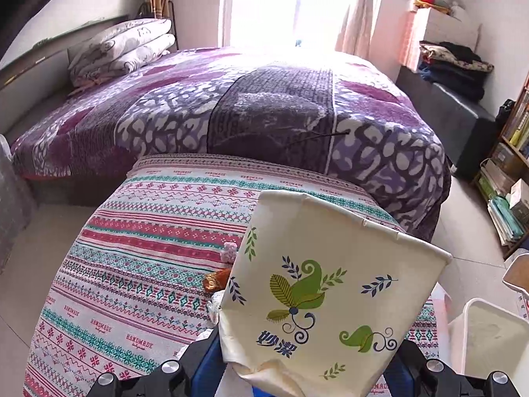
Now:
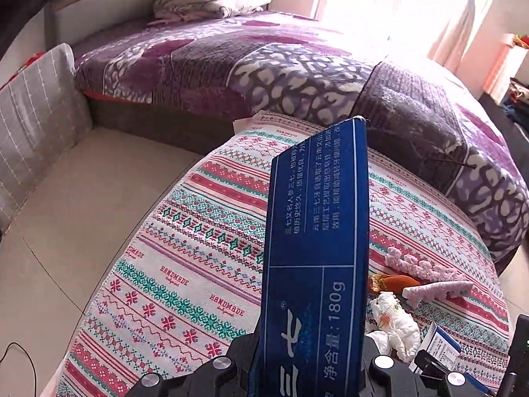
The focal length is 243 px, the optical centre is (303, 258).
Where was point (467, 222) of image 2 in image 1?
[352, 191]
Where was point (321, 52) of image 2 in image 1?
[193, 82]
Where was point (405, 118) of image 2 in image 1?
[257, 114]
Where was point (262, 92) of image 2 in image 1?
[139, 141]
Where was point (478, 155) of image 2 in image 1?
[350, 119]
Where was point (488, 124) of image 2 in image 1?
[385, 89]
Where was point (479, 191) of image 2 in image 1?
[362, 154]
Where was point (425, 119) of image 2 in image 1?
[280, 106]
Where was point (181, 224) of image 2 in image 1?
[75, 271]
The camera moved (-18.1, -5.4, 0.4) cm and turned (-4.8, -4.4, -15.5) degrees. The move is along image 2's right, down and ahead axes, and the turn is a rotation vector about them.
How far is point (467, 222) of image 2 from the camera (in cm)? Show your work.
Same point in image 1: (352, 191)
Lens distortion: too large to triangulate
Depth ≈ 40.9 cm
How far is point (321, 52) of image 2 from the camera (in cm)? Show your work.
Same point in image 1: (193, 82)
Lens distortion: too large to triangulate
Depth ≈ 48.6 cm
